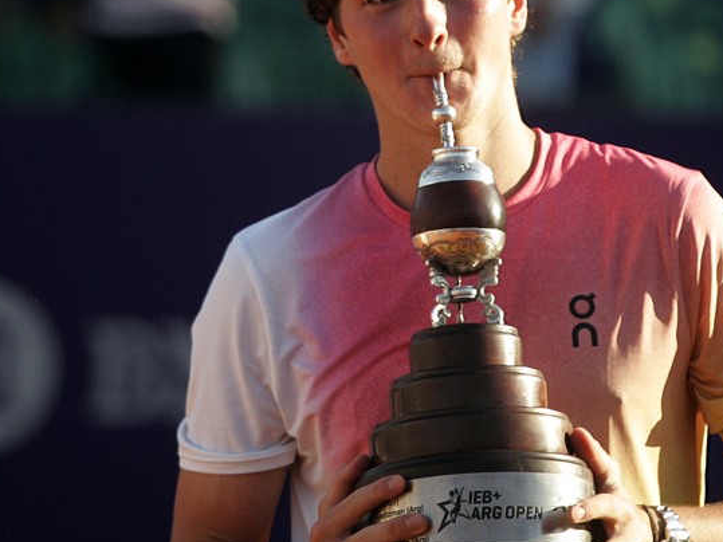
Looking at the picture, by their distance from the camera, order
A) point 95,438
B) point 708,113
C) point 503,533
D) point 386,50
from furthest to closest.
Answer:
1. point 708,113
2. point 95,438
3. point 386,50
4. point 503,533

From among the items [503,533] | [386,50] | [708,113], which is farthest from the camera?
[708,113]

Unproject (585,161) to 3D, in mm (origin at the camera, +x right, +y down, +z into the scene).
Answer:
(373, -182, 5207)

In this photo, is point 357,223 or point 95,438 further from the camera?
point 95,438

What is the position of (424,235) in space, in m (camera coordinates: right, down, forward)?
(0.09, -0.05, 4.42)

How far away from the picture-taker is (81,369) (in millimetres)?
9476

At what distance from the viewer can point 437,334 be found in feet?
14.3

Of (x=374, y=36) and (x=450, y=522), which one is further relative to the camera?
(x=374, y=36)

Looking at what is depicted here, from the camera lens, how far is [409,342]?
4873 millimetres

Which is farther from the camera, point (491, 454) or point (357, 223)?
point (357, 223)

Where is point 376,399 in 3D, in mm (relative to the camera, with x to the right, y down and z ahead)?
(24, 204, 4996)

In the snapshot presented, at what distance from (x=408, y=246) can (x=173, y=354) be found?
177 inches

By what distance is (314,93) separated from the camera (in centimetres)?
1254

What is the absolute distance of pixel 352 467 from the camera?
166 inches

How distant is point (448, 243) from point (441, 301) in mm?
141

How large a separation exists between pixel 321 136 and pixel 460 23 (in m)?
5.01

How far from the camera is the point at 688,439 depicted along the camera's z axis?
498 centimetres

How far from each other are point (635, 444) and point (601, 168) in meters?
0.57

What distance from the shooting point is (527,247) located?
16.4ft

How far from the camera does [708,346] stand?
4895mm

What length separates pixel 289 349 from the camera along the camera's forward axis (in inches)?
203

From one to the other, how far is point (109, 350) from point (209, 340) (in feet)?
13.9

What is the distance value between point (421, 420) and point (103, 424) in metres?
5.28
